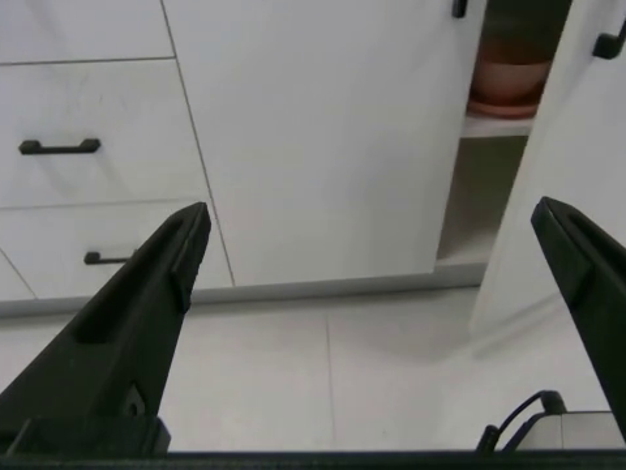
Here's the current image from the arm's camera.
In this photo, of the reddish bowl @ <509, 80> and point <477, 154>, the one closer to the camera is the reddish bowl @ <509, 80>.
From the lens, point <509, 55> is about 706 millimetres away.
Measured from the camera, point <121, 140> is 606 millimetres away.
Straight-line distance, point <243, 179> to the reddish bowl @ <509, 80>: 433 millimetres.
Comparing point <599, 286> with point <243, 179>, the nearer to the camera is point <599, 286>.
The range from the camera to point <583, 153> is 533 millimetres.
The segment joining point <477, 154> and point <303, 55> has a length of 566 millimetres.
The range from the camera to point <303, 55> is 538 millimetres.
